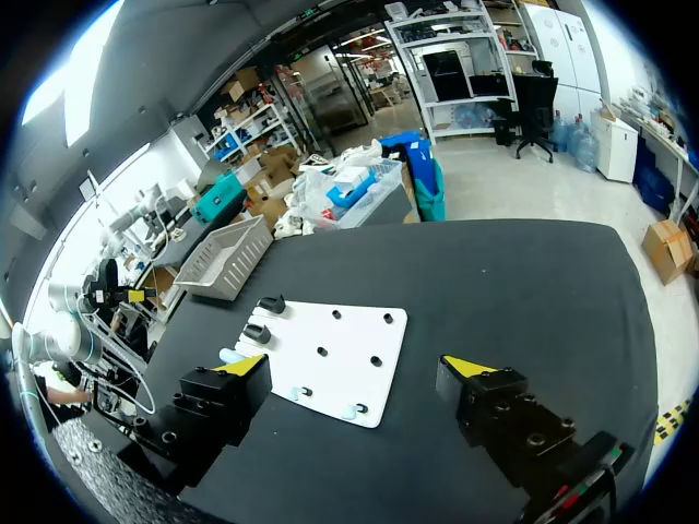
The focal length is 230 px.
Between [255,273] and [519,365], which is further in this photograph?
[255,273]

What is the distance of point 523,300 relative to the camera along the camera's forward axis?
238 mm

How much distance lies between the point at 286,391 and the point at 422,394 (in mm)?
183

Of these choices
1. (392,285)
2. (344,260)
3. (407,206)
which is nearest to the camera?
(392,285)

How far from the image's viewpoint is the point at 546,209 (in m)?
1.190

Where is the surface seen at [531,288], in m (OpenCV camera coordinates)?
(0.237, 0.020, 0.242)

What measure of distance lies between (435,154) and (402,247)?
2485mm

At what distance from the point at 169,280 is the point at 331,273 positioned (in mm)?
3248

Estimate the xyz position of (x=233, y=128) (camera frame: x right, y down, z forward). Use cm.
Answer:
(-213.0, -256.6, 304.1)

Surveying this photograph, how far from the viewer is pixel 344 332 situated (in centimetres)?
31.3

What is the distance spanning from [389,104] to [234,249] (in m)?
5.973

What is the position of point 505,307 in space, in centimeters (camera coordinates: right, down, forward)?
(19.2, 4.3, 24.7)

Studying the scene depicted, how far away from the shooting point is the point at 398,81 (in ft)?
13.539

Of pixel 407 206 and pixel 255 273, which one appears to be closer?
pixel 255 273

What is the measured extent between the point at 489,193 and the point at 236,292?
72.34 inches

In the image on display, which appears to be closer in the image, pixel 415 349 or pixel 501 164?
pixel 415 349

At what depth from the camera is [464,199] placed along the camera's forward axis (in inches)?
62.78

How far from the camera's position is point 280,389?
0.949 feet

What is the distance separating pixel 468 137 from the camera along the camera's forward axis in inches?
93.45

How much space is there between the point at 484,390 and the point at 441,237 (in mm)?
340

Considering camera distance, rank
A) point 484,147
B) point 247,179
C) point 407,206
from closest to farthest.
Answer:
point 407,206 → point 484,147 → point 247,179

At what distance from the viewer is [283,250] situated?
1.820 ft

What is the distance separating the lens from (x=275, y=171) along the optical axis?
264.0cm
